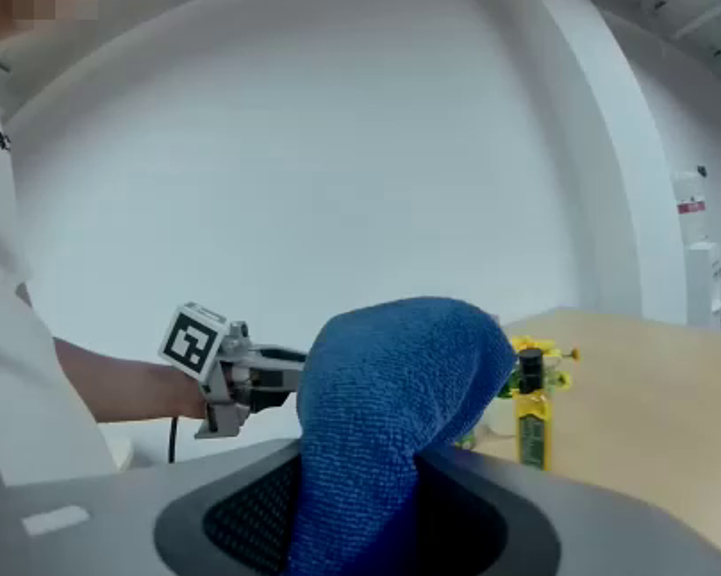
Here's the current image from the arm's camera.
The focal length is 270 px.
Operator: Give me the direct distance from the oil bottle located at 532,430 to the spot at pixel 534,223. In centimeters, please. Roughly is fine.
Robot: About 108 cm.
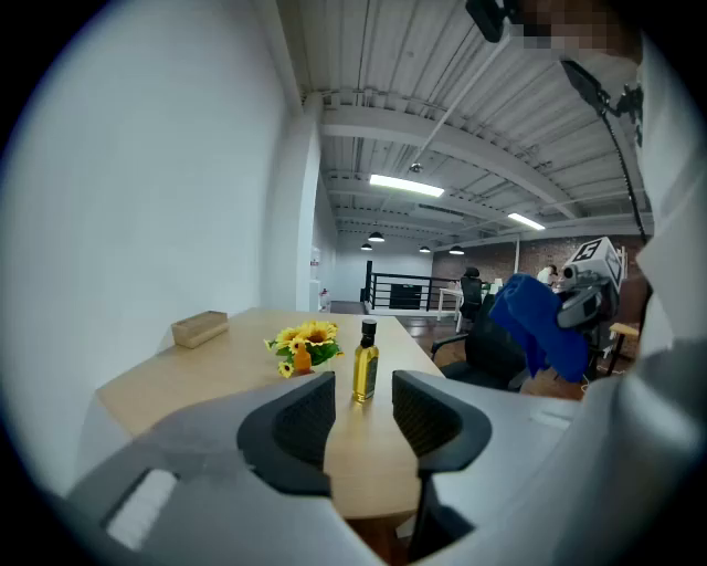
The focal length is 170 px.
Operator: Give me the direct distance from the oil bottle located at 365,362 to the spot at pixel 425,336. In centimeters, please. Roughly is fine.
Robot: About 264 cm.
